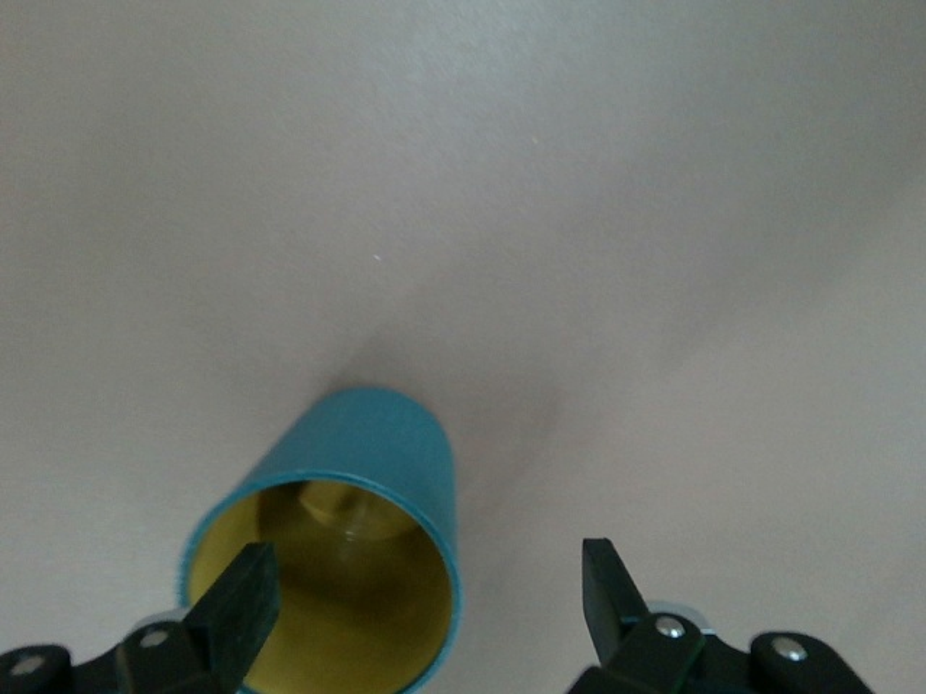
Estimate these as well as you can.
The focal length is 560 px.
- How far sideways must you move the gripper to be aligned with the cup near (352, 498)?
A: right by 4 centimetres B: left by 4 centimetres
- B: left by 4 centimetres
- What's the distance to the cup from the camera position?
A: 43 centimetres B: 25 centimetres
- B: 25 centimetres
